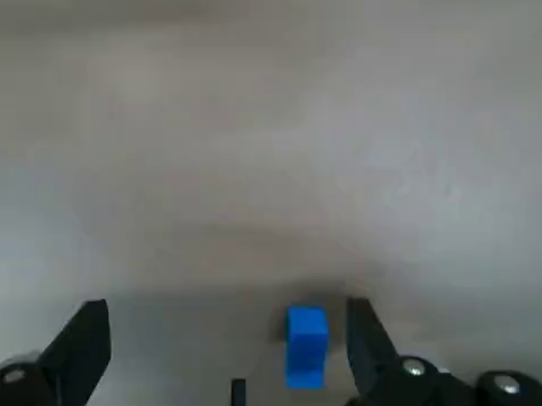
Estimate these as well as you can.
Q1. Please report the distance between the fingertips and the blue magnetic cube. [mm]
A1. 85 millimetres

